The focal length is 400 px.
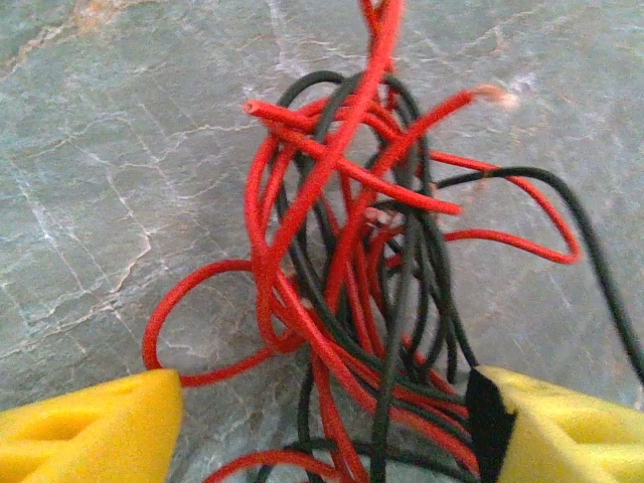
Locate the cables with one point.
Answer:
[352,252]

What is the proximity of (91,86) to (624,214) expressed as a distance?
0.947ft

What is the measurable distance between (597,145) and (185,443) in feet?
0.898

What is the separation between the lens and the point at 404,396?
11.7cm

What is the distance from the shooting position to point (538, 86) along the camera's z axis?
0.225m

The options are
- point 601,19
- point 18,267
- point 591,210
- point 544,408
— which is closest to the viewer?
point 544,408

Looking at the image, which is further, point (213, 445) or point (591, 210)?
point (591, 210)

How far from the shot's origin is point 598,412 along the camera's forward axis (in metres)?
0.069

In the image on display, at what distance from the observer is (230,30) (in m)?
0.143

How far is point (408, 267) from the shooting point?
89 millimetres

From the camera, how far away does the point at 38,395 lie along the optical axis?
0.102 meters

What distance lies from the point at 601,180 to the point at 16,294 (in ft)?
0.950

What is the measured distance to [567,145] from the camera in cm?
22.7

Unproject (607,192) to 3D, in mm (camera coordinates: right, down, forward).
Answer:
(176, -30, 238)

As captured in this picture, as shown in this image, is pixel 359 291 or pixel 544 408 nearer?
pixel 544 408

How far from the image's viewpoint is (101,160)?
0.385ft

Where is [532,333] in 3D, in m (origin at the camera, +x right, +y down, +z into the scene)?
(0.104, 0.044, 0.189)
